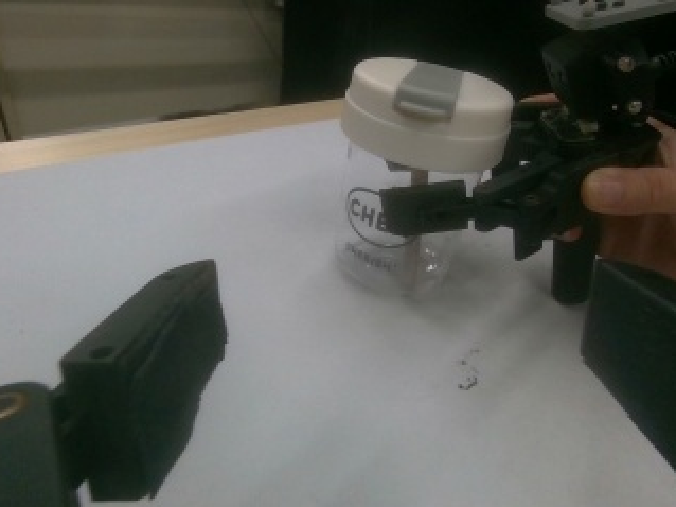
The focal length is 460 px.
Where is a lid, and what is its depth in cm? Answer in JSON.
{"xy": [424, 111], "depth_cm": 18.8}
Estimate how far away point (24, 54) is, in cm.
119.1
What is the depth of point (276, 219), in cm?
31.7
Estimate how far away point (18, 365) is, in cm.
19.1
